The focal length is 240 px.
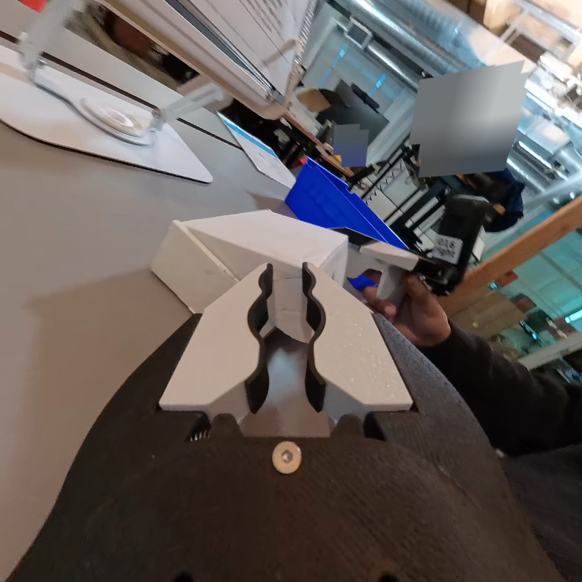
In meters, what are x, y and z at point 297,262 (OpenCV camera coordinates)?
(0.004, -0.019, 0.159)

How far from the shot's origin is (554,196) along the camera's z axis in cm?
384.0

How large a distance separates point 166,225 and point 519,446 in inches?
21.33

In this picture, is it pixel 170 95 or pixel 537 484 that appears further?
pixel 170 95

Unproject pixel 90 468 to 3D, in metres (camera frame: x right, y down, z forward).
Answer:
(-0.043, 0.038, 0.052)

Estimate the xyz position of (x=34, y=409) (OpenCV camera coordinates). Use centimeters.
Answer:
(-11.5, 5.3, 10.9)

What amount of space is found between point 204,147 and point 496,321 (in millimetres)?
4642

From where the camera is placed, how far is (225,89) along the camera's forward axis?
10.79 inches

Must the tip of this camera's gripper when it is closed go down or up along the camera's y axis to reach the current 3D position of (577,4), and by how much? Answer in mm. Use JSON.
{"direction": "up", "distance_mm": 3124}

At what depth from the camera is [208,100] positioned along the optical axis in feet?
1.034

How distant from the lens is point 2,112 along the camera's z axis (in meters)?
0.202

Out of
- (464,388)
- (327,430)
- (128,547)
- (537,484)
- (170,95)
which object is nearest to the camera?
(128,547)

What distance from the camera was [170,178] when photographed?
1.025 feet

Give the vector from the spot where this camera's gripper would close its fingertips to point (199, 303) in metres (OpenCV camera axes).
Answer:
(-0.070, 0.024, 0.036)

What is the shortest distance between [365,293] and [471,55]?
5.340m

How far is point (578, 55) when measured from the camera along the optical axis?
2.782 m

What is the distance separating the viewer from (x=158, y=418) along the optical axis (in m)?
0.061

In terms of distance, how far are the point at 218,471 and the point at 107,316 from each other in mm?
149

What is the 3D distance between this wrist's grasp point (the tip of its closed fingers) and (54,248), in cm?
15.7

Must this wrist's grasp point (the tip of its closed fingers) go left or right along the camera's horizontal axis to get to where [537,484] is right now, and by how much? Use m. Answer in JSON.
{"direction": "right", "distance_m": 0.240}

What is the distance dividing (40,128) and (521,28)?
5.664 metres

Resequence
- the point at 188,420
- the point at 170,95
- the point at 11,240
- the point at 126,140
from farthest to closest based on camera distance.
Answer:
the point at 170,95
the point at 126,140
the point at 11,240
the point at 188,420

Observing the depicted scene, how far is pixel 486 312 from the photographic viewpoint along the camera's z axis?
12.260 feet

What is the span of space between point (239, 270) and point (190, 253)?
4.0 centimetres

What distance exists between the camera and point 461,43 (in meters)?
3.535

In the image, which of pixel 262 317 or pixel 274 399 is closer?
pixel 262 317
